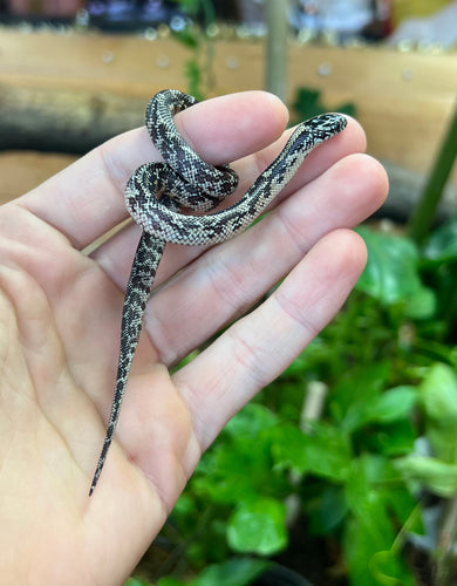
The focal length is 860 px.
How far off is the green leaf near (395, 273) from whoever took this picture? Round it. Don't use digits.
forty centimetres

